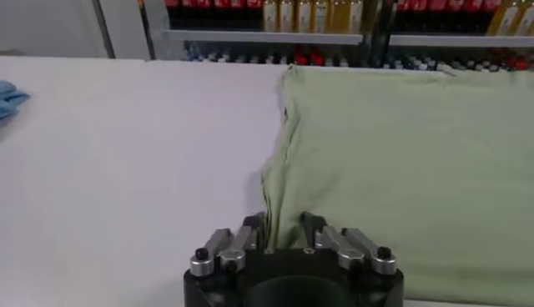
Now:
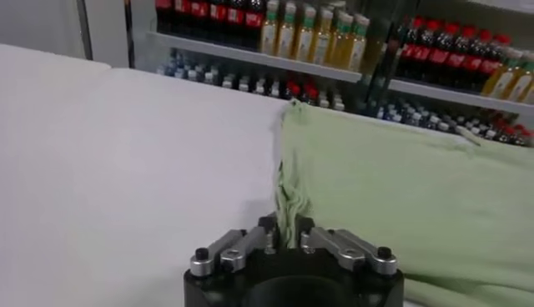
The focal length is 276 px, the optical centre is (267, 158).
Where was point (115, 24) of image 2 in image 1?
[131, 29]
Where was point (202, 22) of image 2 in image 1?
[208, 12]
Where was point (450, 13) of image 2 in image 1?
out of view
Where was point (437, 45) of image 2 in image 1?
out of view
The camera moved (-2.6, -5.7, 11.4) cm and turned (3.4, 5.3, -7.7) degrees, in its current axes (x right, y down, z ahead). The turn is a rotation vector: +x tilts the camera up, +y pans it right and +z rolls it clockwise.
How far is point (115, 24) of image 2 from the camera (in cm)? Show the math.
Same point in image 1: (131, 29)
Lens distortion: small
Without the rotation = (131, 29) rotated by (-3.4, -5.3, 7.7) degrees = (120, 24)
Shift in x = 120 - 115 = 5 px, too small to triangulate
Estimated depth ~ 166.9 cm
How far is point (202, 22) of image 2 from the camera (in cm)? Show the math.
Same point in image 1: (208, 12)
Lens distortion: small
Without the rotation = (208, 12) rotated by (-3.4, -5.3, 7.7) degrees = (202, 21)
Shift in y = 21 - 22 = -1 px, too small to triangulate
Estimated depth ~ 105.7 cm
